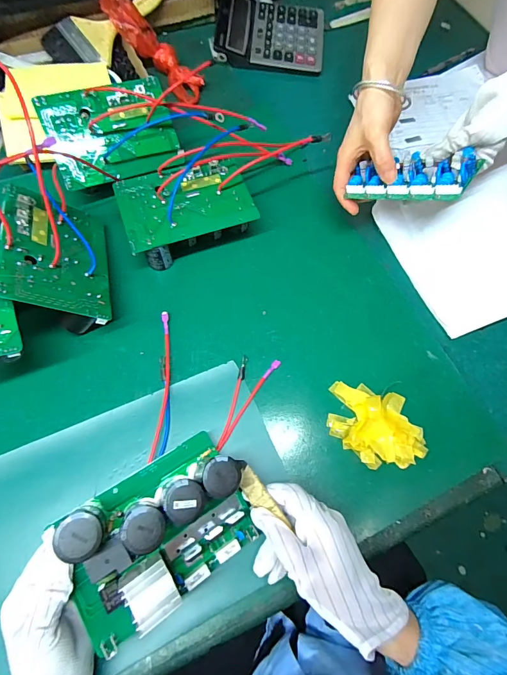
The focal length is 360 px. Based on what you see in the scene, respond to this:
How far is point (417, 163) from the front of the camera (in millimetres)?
389

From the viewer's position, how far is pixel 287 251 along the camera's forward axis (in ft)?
1.61

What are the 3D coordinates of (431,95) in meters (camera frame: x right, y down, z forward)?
(0.300, -0.408, 0.604)

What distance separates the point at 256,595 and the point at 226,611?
0.03m

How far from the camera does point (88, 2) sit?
549mm

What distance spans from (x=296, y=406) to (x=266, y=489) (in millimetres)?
104

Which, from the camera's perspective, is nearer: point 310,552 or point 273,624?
point 310,552

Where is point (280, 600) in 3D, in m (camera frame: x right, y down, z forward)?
(0.025, 0.247, 0.351)

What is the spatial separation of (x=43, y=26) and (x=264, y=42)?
35.8cm

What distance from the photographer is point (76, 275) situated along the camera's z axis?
1.282 ft

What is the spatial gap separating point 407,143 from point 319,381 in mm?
410

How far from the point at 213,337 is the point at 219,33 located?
537 millimetres

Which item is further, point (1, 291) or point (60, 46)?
point (60, 46)

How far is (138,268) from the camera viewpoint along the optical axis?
46.1 centimetres

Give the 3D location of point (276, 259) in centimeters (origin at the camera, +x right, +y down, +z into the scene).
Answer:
(3.1, -10.5, 48.4)

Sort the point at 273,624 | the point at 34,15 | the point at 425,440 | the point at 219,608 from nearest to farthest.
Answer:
the point at 219,608
the point at 425,440
the point at 273,624
the point at 34,15

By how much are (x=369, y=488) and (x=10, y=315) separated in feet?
1.31

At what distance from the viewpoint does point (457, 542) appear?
0.82 meters

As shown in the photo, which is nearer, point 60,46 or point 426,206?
point 426,206

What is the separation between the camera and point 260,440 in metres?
0.40

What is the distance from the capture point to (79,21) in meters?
0.56

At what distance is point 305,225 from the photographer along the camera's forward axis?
1.653 feet

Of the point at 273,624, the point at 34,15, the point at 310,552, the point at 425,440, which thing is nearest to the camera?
the point at 310,552
